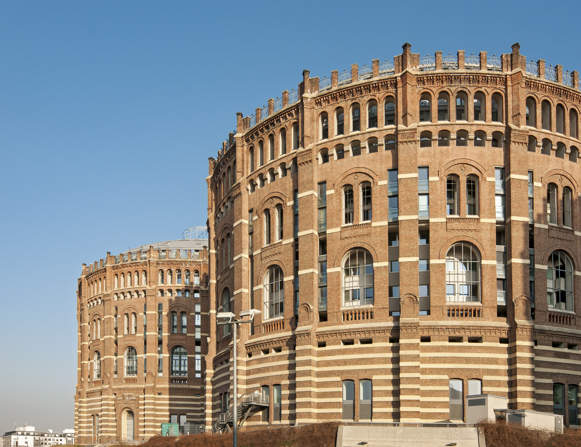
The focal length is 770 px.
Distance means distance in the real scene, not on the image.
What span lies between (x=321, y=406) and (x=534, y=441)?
677 inches

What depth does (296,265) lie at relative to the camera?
2458 inches

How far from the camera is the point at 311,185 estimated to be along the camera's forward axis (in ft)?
203

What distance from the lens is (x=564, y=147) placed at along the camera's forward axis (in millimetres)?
61219

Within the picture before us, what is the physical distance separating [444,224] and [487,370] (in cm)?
1114

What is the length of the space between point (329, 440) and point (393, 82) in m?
28.0

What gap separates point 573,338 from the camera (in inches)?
2242

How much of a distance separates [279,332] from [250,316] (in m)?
17.5

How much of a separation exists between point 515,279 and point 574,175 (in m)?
11.5

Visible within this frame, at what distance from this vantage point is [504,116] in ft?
195

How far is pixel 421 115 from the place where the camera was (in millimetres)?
61344

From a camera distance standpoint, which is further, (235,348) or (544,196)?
(544,196)

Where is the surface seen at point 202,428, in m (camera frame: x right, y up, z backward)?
(-8.90, -20.80, -77.69)

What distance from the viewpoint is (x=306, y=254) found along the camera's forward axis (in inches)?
2389

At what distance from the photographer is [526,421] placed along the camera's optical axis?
46875mm

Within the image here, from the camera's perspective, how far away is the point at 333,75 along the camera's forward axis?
6425 centimetres

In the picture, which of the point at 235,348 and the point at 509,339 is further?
the point at 509,339

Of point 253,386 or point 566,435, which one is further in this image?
point 253,386

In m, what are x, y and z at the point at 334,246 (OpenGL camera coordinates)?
(3.47, -1.84, -60.25)

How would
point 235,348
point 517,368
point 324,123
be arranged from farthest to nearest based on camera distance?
point 324,123 > point 517,368 > point 235,348

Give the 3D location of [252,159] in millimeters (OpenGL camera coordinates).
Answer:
(-3460, 5915, -70562)

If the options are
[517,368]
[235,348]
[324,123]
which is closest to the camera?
[235,348]

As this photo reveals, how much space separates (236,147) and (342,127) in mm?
12701
